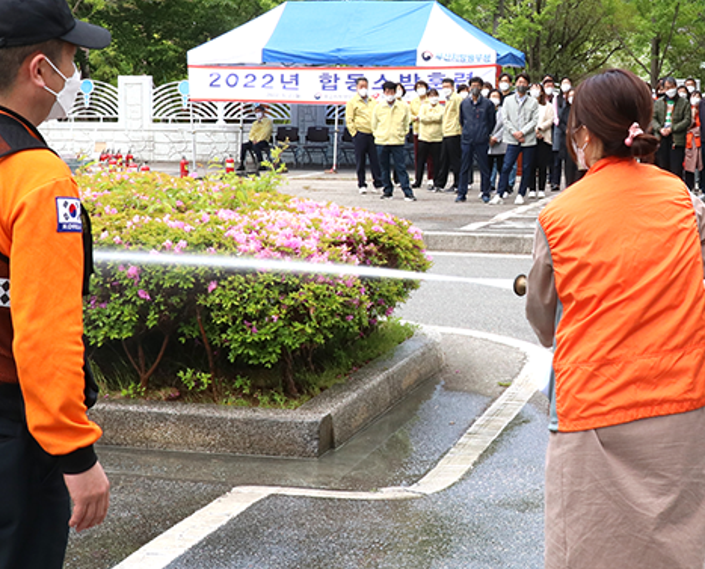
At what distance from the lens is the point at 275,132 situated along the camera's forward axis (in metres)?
29.2

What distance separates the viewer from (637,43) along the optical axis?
4391 cm

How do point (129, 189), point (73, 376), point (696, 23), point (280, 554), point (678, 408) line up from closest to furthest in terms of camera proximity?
point (73, 376)
point (678, 408)
point (280, 554)
point (129, 189)
point (696, 23)

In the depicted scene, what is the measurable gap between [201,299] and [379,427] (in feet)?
3.69

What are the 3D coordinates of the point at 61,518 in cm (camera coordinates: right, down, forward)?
(-61, 49, 266)

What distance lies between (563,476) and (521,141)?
1609cm

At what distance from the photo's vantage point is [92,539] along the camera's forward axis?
4786mm

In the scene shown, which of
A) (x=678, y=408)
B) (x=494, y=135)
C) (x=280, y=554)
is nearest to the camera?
(x=678, y=408)

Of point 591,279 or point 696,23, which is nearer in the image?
point 591,279

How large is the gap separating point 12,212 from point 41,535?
0.67 metres

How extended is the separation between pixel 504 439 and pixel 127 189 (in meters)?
2.58

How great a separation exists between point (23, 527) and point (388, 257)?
4812 mm

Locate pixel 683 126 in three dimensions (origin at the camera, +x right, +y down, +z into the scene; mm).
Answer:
(4871, -2332, 18104)

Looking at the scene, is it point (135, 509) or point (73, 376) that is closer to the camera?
point (73, 376)

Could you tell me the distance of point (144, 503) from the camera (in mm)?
5179

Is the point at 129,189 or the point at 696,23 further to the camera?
the point at 696,23

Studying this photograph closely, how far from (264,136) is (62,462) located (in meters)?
23.0

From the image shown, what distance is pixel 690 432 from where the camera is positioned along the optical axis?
9.95 feet

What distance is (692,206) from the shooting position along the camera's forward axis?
315 cm

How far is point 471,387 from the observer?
7.26 metres

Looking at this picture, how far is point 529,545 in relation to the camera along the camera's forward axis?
15.4 ft

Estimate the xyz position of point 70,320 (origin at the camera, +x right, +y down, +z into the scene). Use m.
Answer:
(-0.57, 0.07, 2.55)

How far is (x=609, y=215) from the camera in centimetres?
304
